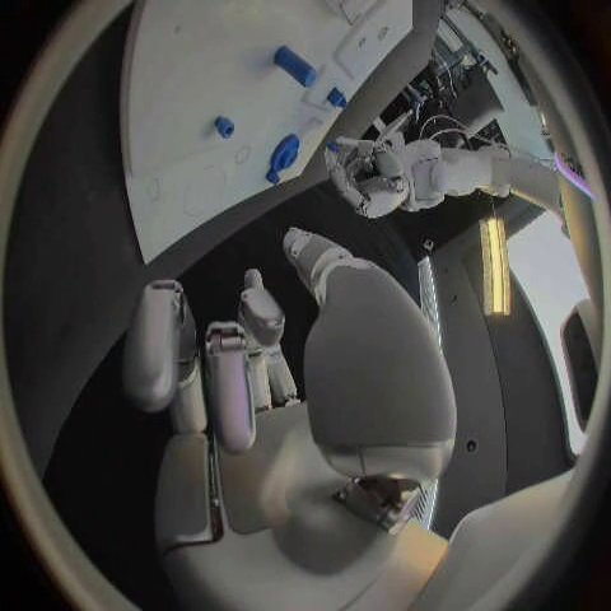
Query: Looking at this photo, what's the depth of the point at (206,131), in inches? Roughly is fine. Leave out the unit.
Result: 4
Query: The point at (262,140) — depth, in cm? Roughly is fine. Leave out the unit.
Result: 19
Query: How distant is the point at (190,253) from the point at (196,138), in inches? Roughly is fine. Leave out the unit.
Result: 8
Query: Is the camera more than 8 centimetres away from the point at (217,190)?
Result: yes
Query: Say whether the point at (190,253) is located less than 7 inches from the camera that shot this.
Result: no
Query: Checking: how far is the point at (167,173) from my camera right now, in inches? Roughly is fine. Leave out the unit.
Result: 4
